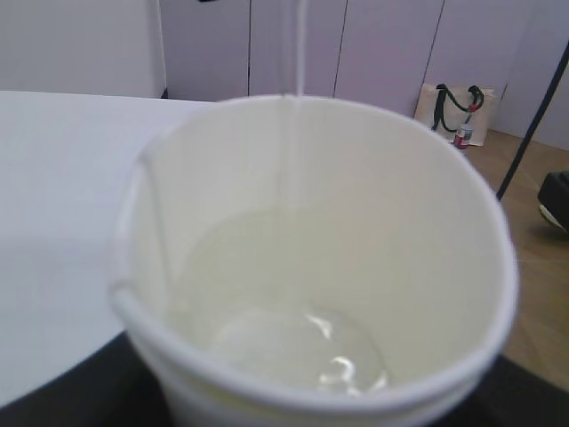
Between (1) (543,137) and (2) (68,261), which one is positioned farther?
(1) (543,137)

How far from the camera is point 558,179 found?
1.030ft

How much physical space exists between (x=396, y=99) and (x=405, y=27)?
0.916 feet

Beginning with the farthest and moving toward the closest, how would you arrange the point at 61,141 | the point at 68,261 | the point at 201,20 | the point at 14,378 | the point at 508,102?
1. the point at 508,102
2. the point at 201,20
3. the point at 61,141
4. the point at 68,261
5. the point at 14,378

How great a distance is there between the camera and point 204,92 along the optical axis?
1696 millimetres

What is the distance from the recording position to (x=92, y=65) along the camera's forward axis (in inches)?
39.39

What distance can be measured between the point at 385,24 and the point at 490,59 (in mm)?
465

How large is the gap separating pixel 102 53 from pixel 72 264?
927mm

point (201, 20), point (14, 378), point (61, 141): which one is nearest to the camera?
point (14, 378)

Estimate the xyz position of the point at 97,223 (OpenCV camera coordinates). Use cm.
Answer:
(-12.7, 1.7, 29.9)

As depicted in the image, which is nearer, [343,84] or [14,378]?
[14,378]

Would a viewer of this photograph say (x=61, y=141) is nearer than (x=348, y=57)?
Yes

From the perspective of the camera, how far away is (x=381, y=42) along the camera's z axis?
5.294ft

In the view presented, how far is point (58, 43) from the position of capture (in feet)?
2.776

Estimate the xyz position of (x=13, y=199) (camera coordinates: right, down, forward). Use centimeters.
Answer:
(-19.2, 0.1, 31.3)

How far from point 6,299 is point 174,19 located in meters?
1.485

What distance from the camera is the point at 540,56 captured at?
1716 millimetres

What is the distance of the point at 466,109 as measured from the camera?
5.901 feet

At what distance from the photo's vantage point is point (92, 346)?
0.726ft

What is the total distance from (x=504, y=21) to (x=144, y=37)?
1282 millimetres

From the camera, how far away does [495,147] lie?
6.243 feet

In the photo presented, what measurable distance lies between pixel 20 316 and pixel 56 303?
0.017 m

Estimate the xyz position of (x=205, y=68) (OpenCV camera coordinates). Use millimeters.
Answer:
(-295, -487, 1644)
